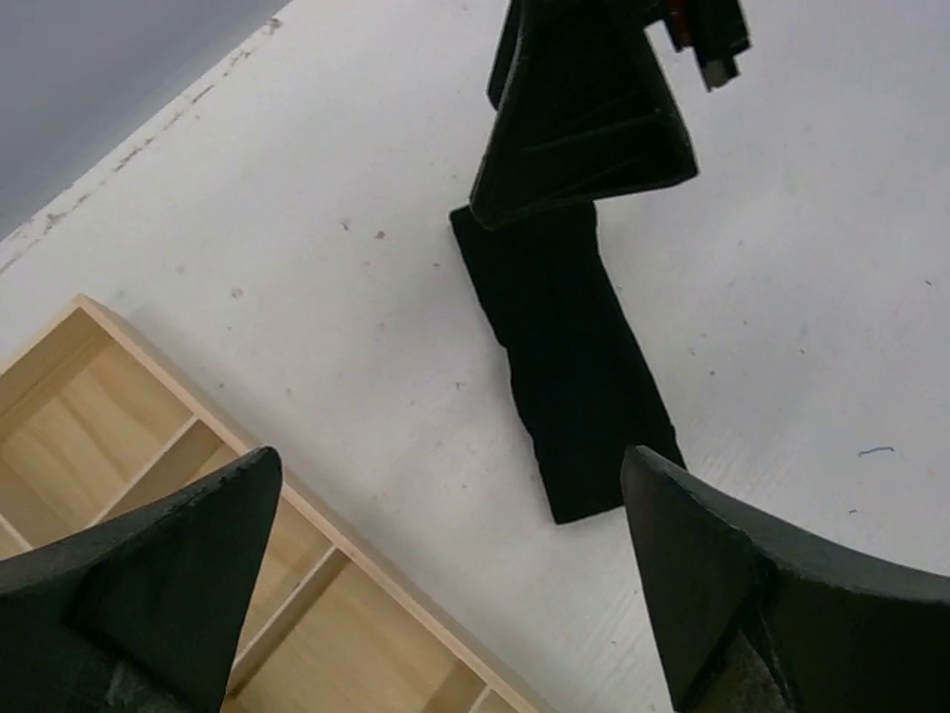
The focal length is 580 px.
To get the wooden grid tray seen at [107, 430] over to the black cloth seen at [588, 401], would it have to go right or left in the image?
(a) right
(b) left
a
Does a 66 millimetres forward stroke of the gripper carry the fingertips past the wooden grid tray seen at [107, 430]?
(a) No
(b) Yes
a
